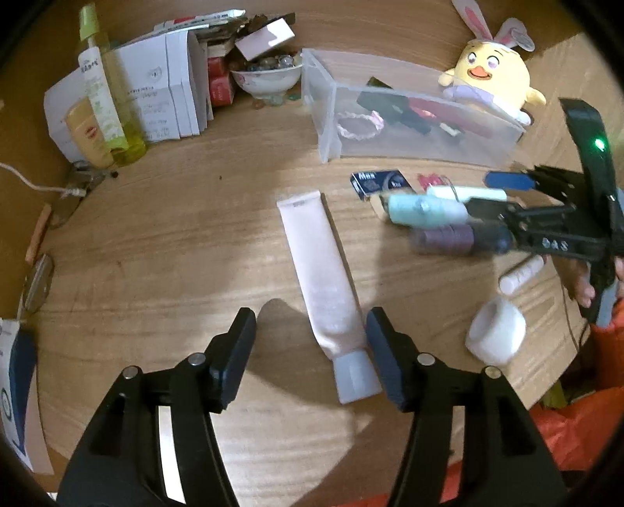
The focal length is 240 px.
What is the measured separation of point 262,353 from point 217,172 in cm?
16.3

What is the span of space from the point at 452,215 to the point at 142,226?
0.253m

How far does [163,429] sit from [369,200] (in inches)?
8.63

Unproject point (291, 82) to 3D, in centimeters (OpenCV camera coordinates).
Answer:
(-2.8, -22.8, 26.2)

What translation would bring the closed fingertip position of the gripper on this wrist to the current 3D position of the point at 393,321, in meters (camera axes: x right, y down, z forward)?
(0.050, 0.007, 0.004)

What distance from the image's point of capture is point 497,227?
0.474 ft

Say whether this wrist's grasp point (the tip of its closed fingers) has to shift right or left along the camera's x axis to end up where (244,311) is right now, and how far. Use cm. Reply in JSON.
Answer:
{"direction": "left", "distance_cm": 3.3}

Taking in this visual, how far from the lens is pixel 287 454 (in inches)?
3.61

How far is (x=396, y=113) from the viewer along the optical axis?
0.172 m

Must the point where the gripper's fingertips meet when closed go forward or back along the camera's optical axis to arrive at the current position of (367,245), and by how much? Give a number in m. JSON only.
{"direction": "forward", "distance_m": 0.033}

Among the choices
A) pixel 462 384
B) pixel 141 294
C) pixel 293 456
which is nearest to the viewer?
pixel 462 384

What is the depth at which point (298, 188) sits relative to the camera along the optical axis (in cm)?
19.1

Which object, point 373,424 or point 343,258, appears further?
point 343,258

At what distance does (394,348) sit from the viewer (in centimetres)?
8.2

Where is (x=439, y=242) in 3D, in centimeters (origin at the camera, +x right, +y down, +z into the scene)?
(8.9, -0.7, 14.9)

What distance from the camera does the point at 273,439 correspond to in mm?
96

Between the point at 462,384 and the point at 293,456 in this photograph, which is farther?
the point at 293,456

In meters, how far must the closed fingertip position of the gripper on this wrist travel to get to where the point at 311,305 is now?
0.006

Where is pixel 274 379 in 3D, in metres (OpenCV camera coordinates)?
(-0.020, 0.068, 0.115)

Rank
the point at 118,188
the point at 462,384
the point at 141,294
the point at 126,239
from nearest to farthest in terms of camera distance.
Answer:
1. the point at 462,384
2. the point at 141,294
3. the point at 126,239
4. the point at 118,188

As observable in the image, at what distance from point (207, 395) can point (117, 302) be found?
5.01 inches

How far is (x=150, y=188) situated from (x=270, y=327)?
0.180 meters

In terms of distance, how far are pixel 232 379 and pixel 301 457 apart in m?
0.068

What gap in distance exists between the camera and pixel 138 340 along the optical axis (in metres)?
0.118

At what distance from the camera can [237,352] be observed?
0.276 feet

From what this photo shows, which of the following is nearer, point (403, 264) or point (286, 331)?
point (286, 331)

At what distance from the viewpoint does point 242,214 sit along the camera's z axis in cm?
17.4
